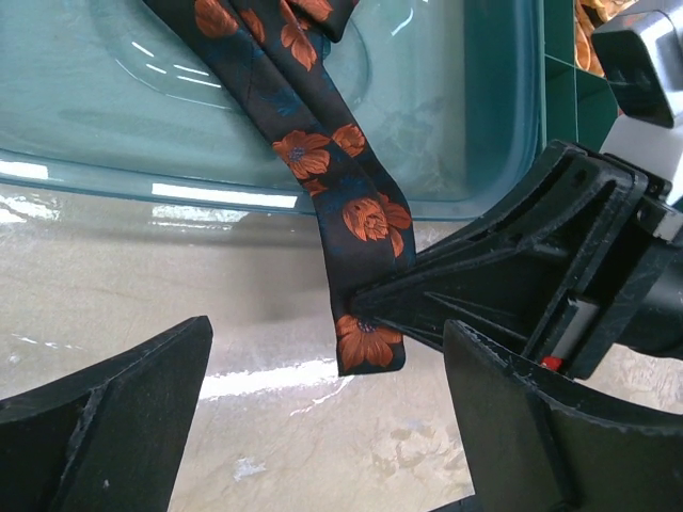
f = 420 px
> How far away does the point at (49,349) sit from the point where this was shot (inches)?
That's 8.5 inches.
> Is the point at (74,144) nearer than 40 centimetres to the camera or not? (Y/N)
Y
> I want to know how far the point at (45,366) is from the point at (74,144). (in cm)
It comes to 11.9 centimetres.
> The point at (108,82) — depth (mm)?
Looks like 233 millimetres.
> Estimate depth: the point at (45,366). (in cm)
About 21.5 centimetres from the camera.
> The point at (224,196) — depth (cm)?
I'd say 18.6 centimetres.
